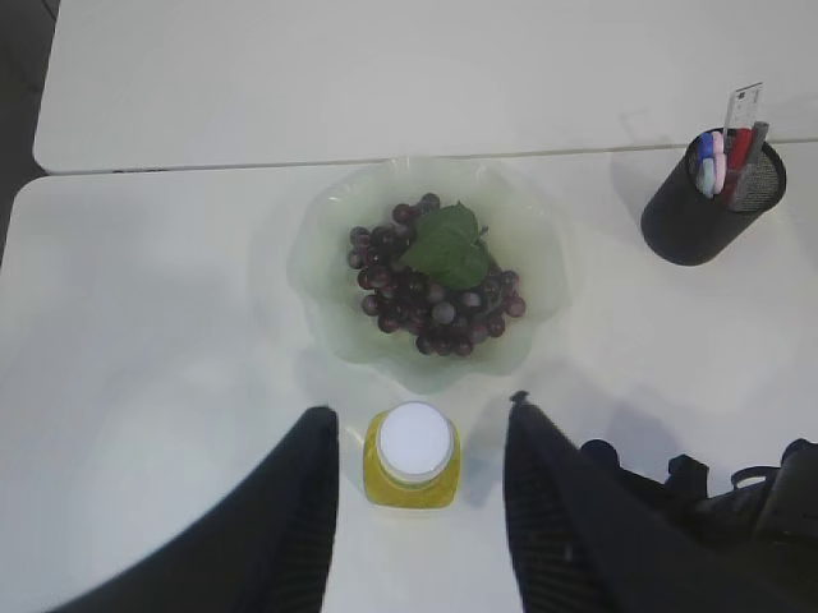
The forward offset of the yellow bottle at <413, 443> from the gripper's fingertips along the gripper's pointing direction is 173 millimetres.
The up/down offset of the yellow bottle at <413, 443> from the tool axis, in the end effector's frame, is 120 millimetres down.
